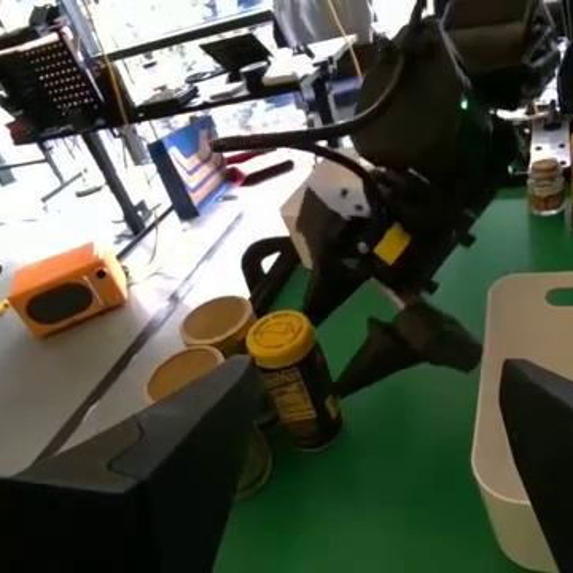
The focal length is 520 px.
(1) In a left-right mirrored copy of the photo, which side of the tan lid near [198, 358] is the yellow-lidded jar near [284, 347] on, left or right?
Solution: Left
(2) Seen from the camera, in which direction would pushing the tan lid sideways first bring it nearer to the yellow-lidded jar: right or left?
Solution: Right
